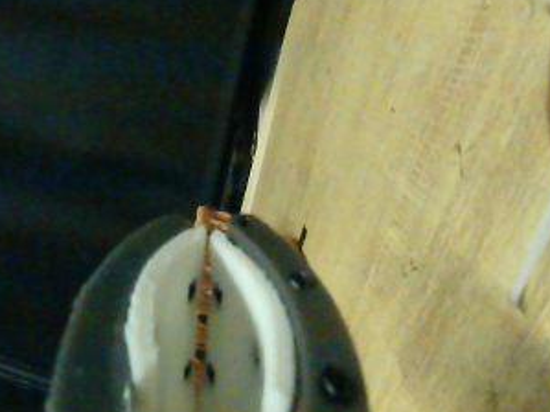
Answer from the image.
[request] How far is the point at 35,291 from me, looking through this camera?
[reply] 0.624 meters.
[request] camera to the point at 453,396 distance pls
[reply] 0.162 meters.
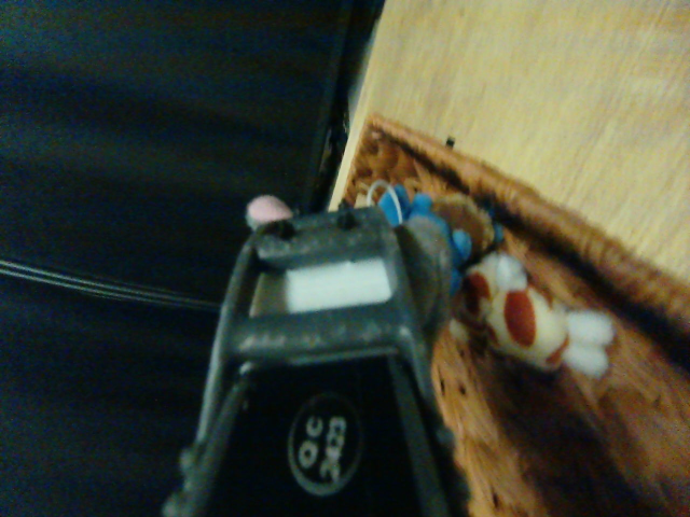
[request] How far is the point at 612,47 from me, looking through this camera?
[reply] 0.142 meters.
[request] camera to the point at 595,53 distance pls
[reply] 0.150 meters.
